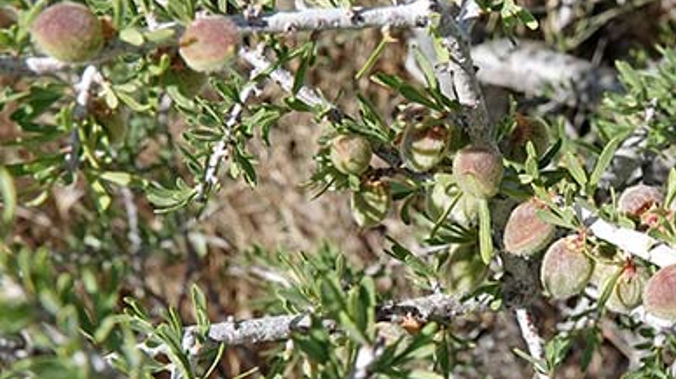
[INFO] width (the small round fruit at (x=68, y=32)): 1.3 centimeters.
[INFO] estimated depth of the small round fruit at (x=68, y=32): 28.8 centimeters.
